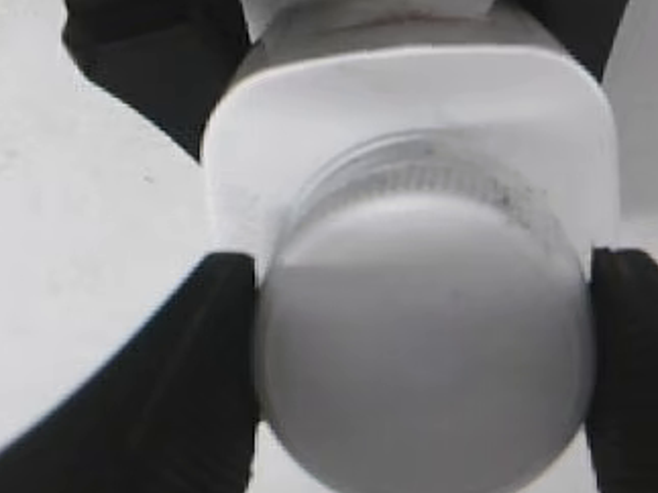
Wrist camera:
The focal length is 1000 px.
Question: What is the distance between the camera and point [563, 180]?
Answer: The depth is 13.1 cm.

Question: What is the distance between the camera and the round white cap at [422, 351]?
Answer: The depth is 10.8 cm.

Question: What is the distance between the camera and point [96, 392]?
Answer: The depth is 9.2 cm.

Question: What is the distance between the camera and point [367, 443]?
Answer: The depth is 11.3 cm.

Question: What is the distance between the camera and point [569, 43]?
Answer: The depth is 17.0 cm.

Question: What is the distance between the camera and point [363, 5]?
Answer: The depth is 15.7 cm.

